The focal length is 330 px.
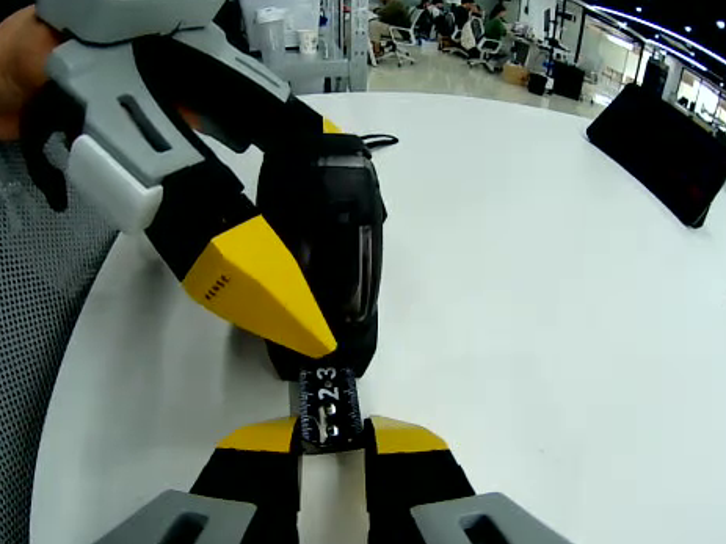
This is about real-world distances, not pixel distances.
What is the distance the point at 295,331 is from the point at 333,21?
1.521 metres

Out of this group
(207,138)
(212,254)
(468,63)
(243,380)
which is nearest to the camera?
(212,254)

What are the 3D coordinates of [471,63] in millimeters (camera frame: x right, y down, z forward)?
(1589, -2839, 3787)

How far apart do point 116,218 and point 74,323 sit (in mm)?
163

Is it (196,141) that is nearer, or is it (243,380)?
(196,141)

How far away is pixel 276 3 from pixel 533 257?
1066mm

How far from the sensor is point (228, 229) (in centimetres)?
8.5

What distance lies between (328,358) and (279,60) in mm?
996

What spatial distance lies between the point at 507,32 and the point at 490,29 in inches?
10.06

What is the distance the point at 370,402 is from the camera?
135mm

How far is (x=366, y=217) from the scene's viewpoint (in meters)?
0.105

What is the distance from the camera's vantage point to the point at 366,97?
41.5 cm

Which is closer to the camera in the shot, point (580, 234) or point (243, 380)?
point (243, 380)

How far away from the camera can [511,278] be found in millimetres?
191

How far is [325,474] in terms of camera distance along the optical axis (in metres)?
0.111

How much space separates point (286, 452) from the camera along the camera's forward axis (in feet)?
0.261

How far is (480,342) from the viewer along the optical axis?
158 millimetres

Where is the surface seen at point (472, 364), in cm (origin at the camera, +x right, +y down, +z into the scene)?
(5.3, 4.4, 14.9)

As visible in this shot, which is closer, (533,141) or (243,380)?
(243,380)

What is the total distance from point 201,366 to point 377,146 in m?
0.248

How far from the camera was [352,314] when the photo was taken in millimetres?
113

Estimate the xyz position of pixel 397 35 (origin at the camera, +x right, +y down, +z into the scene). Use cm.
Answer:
(52.2, -291.3, 336.2)

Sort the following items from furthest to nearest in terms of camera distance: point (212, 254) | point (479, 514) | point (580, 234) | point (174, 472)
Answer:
point (580, 234)
point (174, 472)
point (212, 254)
point (479, 514)
